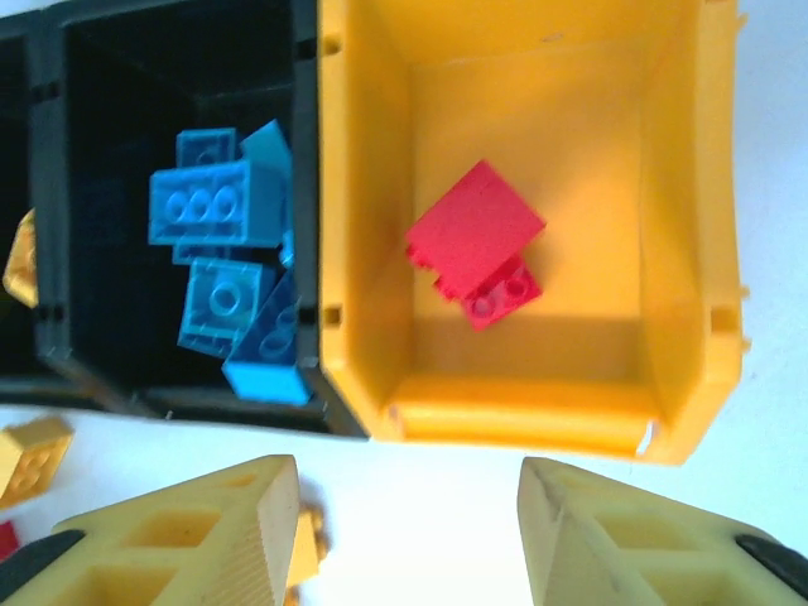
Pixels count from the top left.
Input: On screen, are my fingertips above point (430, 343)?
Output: No.
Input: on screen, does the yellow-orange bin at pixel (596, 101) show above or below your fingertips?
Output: The yellow-orange bin at pixel (596, 101) appears above the fingertips in the frame.
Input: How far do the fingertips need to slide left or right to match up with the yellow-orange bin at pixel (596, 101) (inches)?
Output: Best guess: 3.1 in to the right.
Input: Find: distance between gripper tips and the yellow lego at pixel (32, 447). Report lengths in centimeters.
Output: 28.4 cm from the fingertips.
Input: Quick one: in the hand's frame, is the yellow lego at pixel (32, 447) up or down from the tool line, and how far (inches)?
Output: Move 5.0 in down.
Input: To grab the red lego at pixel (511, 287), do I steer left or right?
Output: For the red lego at pixel (511, 287), it's right.
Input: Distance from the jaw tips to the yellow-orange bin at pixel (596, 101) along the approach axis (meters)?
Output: Roughly 0.155 m ahead of the tips.
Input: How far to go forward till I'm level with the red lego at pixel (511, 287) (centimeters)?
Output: 11.5 cm or so.
